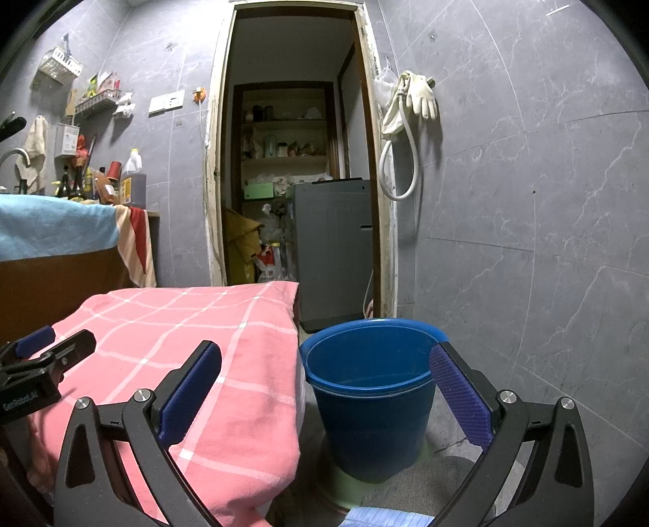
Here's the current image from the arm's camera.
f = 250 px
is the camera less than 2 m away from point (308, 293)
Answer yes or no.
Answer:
yes
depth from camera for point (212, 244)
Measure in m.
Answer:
I'd estimate 0.904 m.
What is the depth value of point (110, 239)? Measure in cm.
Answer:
Close to 49.7 cm.
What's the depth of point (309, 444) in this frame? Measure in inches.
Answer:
18.8 in from the camera.
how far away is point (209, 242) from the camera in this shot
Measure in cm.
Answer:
Around 89.7 cm.
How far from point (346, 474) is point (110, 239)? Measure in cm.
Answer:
Roughly 81.9 cm in a straight line.
